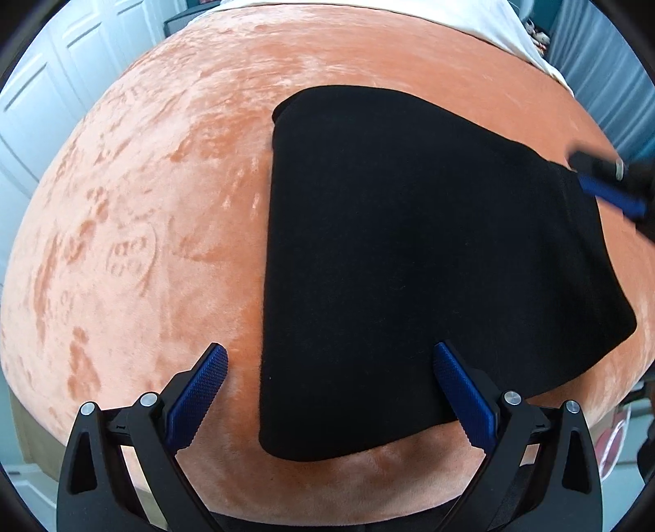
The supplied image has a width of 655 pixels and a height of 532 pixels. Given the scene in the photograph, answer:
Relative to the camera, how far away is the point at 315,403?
0.11 metres

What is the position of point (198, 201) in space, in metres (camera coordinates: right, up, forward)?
(-0.094, 0.055, 0.162)

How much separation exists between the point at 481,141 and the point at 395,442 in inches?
9.62

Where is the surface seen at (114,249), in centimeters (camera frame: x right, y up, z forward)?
(-16.5, 2.2, 14.5)

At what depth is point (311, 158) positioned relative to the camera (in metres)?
0.14

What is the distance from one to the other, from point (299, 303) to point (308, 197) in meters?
0.06

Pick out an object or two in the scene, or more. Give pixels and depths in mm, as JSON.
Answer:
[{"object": "orange bed", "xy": [164, 204], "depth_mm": 160}]

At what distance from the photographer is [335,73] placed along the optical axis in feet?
0.79

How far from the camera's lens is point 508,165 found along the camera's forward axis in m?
0.17

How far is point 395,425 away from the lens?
0.11 meters

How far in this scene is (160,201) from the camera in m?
0.16

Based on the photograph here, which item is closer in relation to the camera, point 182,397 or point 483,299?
point 182,397

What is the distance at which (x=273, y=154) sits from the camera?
18.1 cm

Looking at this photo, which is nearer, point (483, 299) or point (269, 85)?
point (483, 299)

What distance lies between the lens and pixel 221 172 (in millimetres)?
172

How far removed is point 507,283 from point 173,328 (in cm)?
20.9

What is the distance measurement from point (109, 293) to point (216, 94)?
24.0 centimetres
